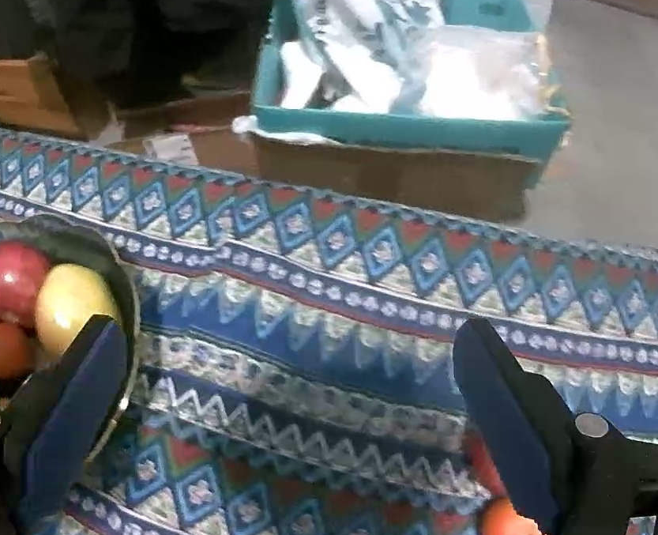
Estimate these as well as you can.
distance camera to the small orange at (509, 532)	25.4 cm
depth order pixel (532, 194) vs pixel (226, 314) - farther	Pixel (532, 194)
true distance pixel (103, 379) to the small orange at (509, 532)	26.4 cm
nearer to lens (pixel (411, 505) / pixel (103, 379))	Pixel (103, 379)
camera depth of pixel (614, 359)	33.6 cm
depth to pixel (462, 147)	50.7 cm
